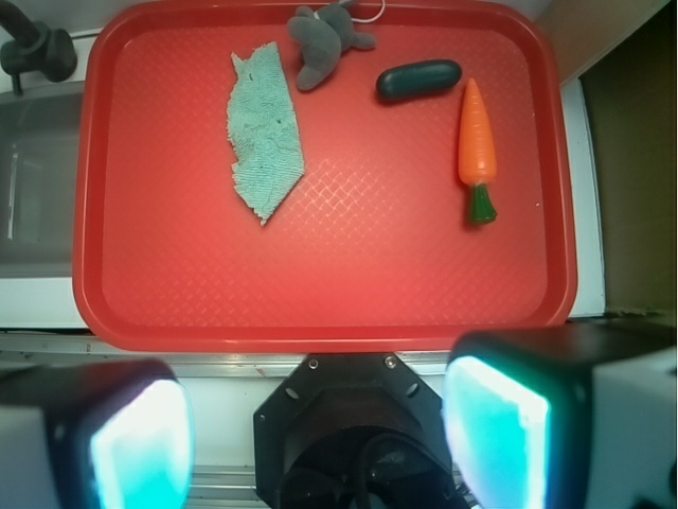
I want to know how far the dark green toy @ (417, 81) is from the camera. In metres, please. 0.277 m.
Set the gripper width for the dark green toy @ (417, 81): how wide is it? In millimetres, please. 26 mm.
